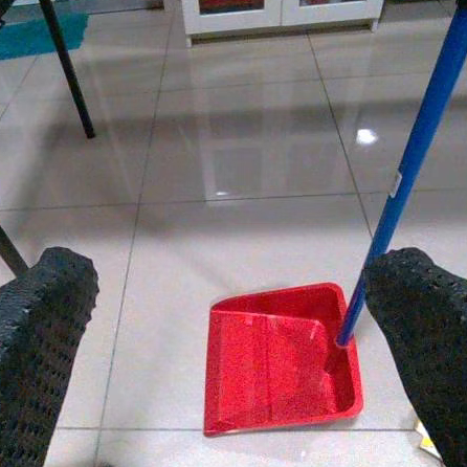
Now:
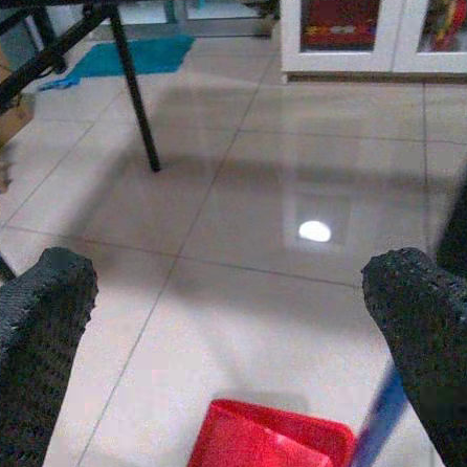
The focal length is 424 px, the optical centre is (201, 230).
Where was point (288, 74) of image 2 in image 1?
[191, 38]
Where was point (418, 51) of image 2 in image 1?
[300, 5]
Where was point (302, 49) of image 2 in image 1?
[201, 12]
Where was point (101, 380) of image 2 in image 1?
[102, 319]
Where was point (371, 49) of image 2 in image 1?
[262, 7]
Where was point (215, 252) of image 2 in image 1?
[173, 194]
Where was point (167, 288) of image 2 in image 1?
[138, 231]
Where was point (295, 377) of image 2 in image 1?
[273, 272]
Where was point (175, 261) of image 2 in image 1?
[138, 208]
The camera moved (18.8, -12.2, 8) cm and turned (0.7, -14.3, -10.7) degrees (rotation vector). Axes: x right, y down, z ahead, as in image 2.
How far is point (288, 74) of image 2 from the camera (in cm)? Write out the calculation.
Match in image 1: (191, 38)
Lens distortion: small
With the camera's turn undone = (191, 38) rotated by (-0.7, 14.3, 10.7) degrees = (335, 49)
Disparity in x = 335 - 288 = 47 px
Pixels from centre = 335 - 201 = 134 px
Depth = (focal length * move right - pixels from centre * move ahead) / disparity = (424 * 18.8 - 134 * 8) / 47 = (7971.2 - 1072) / 47 = 6899.2 / 47 = 146.8 cm
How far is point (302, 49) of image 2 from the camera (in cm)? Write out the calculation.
Match in image 1: (201, 12)
Lens distortion: small
With the camera's turn undone = (201, 12) rotated by (-0.7, 14.3, 10.7) degrees = (351, 23)
Disparity in x = 351 - 302 = 49 px
Pixels from centre = 351 - 201 = 150 px
Depth = (focal length * move right - pixels from centre * move ahead) / disparity = (424 * 18.8 - 150 * 8) / 49 = (7971.2 - 1200) / 49 = 6771.2 / 49 = 138.2 cm
